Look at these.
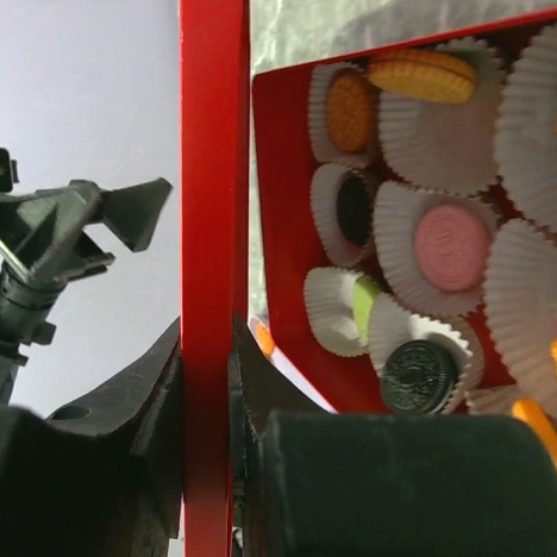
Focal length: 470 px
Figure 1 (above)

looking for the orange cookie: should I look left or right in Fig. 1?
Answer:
right
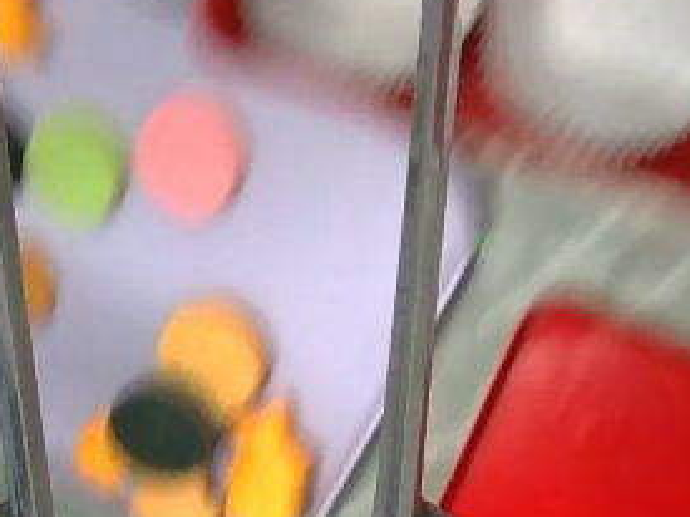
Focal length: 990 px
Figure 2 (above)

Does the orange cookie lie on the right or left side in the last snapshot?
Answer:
left
